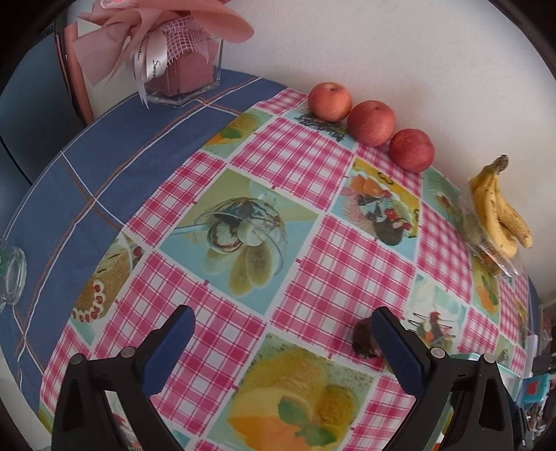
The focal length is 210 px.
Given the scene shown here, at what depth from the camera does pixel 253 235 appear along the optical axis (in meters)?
0.188

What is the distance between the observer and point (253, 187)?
0.208 m

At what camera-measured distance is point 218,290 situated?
163 millimetres

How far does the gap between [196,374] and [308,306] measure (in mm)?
107

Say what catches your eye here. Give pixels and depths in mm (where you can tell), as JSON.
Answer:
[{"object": "avocado", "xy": [363, 342], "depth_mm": 140}, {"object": "glass vase", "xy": [181, 69]}]

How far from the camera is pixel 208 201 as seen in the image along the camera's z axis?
19.4 cm

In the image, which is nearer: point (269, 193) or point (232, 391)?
point (232, 391)

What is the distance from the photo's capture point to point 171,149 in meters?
0.215

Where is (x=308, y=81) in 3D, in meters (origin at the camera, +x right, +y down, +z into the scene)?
(0.049, -0.298, 0.306)

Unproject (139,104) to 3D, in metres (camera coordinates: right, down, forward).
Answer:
(-0.248, -0.245, 0.251)

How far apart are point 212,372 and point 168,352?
3.21 inches

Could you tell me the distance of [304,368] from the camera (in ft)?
0.488

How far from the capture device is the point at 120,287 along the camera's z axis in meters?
0.145

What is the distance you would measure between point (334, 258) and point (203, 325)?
0.418 ft

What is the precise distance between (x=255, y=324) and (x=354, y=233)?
129 millimetres

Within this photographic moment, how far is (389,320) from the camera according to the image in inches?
3.43

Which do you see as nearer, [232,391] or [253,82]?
[232,391]

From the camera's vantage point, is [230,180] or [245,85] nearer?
[230,180]
